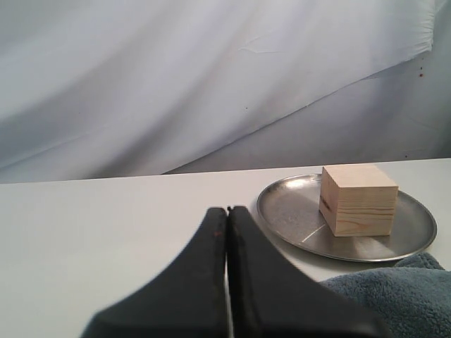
### Could you tell me how far apart the plate at pixel [281, 205] and the cube at pixel [359, 200] really are? [cm] A rough figure will do. Number only.
12

### So how far away from us is the plate at pixel [281, 205] in this picture? [cm] A rough figure will do. Number only.
46

### Need depth of the cube at pixel [359, 200] from the camera. [cm] A rough figure will do. Number only.
37

### Do you know how wide the cube at pixel [359, 200] is? [cm] A rough figure will do. Number only.
9

